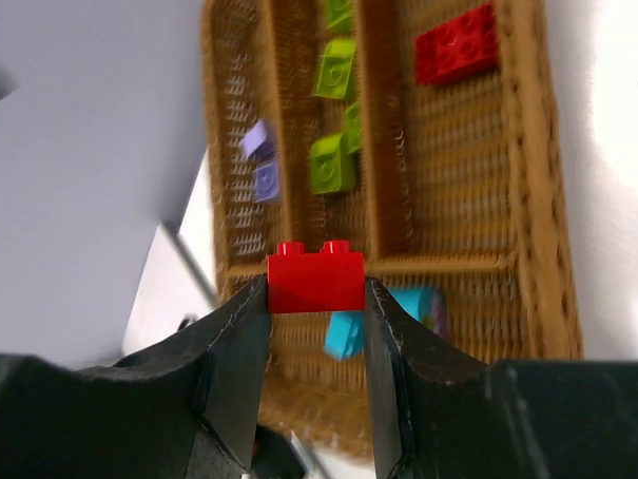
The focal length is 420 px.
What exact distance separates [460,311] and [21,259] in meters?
0.529

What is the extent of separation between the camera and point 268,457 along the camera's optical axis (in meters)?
0.426

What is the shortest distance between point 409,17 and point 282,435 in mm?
388

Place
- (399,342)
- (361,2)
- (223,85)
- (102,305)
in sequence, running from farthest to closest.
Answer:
(102,305), (223,85), (361,2), (399,342)

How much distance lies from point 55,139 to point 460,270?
45.4cm

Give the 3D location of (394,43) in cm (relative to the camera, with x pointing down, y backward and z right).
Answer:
(-14.1, -29.3, 5.5)

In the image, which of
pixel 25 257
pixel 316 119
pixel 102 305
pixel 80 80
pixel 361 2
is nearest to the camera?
pixel 361 2

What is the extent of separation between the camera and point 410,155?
29.3 cm

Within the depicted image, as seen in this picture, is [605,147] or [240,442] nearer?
[240,442]

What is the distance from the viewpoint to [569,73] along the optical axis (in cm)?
22.5

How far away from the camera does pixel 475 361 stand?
0.076 metres

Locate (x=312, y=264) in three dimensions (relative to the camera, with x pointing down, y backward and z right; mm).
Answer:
(8, -136, -2)

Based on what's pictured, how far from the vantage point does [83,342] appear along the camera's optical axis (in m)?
0.668

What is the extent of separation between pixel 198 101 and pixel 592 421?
1.828 ft

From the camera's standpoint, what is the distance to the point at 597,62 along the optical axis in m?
0.216

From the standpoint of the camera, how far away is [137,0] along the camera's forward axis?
0.421 metres

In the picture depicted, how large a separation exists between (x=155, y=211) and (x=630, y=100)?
55.1 centimetres

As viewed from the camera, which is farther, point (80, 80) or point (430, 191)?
point (80, 80)

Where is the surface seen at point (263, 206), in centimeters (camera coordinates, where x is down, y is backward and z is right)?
(-3.3, -41.1, -5.5)

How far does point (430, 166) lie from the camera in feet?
0.923

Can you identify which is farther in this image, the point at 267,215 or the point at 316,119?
the point at 267,215

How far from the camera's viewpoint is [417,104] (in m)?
0.287

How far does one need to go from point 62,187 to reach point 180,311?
8.22 inches
